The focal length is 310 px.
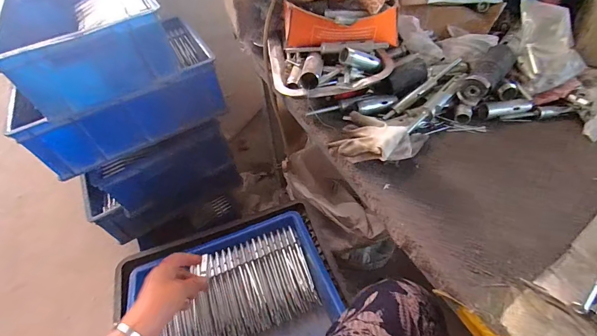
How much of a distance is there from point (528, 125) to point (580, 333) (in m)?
0.298

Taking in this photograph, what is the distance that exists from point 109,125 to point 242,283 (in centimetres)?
41.4

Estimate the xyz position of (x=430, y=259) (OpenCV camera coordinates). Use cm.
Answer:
(14.2, 9.9, 32.9)

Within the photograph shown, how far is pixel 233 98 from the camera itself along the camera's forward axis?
126.9cm

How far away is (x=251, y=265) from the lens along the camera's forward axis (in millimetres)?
585

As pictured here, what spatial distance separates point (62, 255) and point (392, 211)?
1132mm

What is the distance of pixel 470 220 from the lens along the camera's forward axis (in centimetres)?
35.4

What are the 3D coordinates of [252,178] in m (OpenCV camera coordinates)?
(-0.151, 0.036, 1.016)

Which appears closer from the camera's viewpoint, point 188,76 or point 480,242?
point 480,242

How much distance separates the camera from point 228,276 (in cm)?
57.3

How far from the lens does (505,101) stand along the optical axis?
0.474 m

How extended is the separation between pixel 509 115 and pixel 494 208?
175 millimetres

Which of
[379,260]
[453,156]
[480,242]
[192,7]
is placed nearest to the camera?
[480,242]

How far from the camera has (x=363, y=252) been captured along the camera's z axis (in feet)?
2.941

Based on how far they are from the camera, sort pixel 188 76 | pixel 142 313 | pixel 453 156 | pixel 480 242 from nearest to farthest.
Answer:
1. pixel 480 242
2. pixel 142 313
3. pixel 453 156
4. pixel 188 76

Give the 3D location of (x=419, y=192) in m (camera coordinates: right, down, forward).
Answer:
(0.151, 0.031, 0.381)

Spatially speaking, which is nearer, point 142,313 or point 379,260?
point 142,313

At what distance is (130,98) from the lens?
0.607 m

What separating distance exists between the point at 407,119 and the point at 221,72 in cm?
93.9

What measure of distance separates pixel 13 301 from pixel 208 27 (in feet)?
3.632

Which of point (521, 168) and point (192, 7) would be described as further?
point (192, 7)

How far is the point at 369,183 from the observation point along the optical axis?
15.72 inches

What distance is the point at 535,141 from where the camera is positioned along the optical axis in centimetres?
44.1
